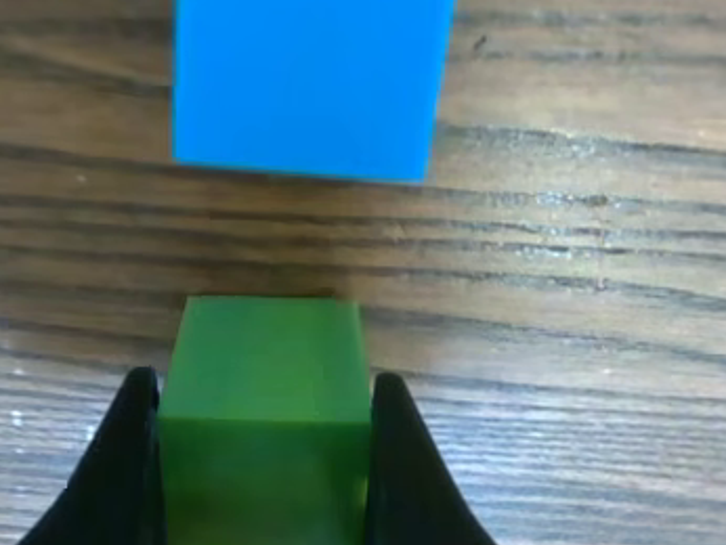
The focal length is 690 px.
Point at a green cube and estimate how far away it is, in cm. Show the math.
Pixel: (267, 395)
Endpoints: (158, 428), (367, 435)
Span in the image = √((367 − 158)² + (435 − 428)²) = 209 px
Actual span ≈ 2.5 cm
Depth = focal length × actual span / span in the image = 690 × 2.5 / 209 = 8.3 cm
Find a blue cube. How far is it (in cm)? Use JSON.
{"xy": [317, 32], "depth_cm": 7.1}
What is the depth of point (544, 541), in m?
0.125
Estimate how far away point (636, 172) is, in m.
0.096
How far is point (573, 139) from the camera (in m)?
0.094
